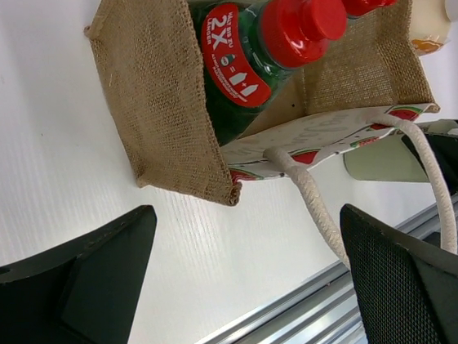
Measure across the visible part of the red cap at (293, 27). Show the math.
Actual size ≈ 3.3 cm
Endpoints: (263, 39), (345, 9)
Size in pixels = √((345 - 263)² + (39 - 9)²) = 87 px
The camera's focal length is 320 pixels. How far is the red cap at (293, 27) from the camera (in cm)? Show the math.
Distance = focal length × actual size / size in pixels = 320 × 3.3 / 87 = 12.1 cm
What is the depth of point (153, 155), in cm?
24.7
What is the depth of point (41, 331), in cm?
7.1
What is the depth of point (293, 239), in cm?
38.6
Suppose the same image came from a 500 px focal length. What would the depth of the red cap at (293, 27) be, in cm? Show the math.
Distance = focal length × actual size / size in pixels = 500 × 3.3 / 87 = 19.0 cm
